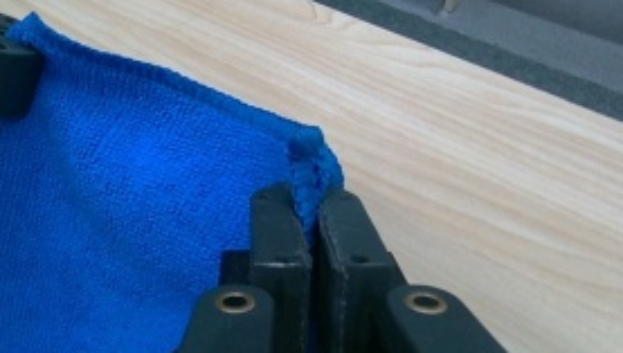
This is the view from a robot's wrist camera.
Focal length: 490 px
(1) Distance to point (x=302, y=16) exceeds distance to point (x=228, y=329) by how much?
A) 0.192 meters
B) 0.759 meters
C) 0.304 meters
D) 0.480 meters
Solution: C
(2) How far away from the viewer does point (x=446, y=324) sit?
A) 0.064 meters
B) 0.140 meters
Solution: A
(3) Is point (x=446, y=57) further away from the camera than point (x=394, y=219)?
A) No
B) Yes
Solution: B
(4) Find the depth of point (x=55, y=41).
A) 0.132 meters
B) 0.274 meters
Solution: A
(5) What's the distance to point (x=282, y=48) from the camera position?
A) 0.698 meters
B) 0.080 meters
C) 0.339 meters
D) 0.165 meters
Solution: C
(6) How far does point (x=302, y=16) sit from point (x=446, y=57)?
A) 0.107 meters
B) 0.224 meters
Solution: A
